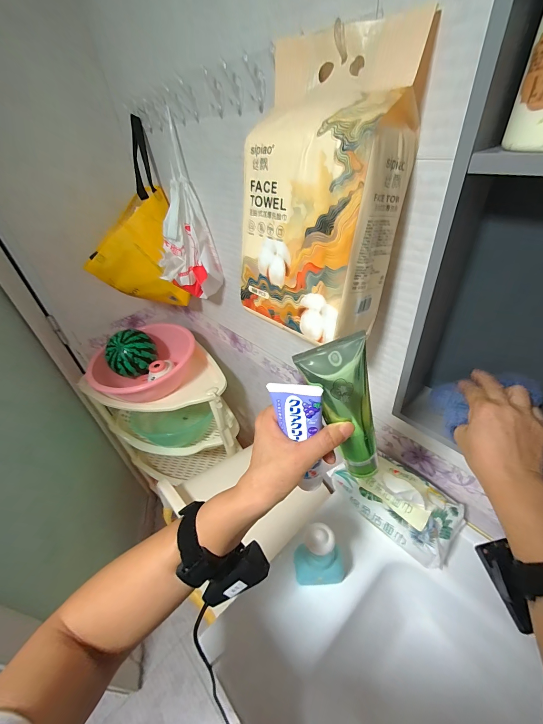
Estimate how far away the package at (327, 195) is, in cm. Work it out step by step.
Endpoints: (379, 19), (312, 343)
Physical span ≈ 44.4 cm
Apparent span = √((379 - 312)² + (343 - 19)²) = 331 px
Focal length ≈ 300 px
Depth = focal length · physical span / apparent span = 300 · 44.4 / 331 = 40.2 cm
